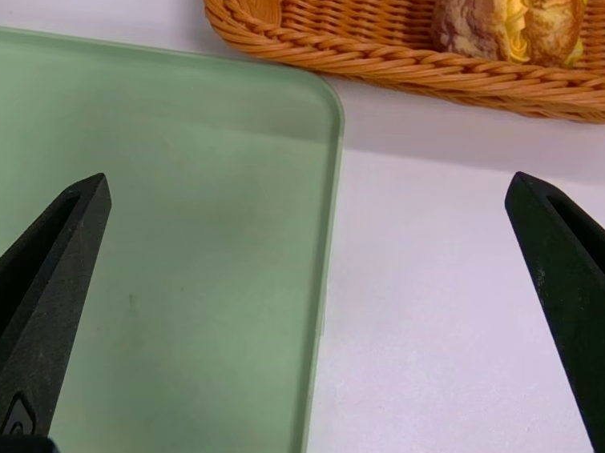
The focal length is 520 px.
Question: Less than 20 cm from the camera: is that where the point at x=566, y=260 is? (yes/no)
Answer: Yes.

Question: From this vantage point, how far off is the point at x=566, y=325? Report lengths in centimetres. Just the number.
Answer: 9.5

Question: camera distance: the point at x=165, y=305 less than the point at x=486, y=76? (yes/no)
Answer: No.

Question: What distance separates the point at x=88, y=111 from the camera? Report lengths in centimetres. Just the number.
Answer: 31.6

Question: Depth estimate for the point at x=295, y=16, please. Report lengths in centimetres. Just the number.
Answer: 32.9

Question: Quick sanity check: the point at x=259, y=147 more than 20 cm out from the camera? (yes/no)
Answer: Yes.

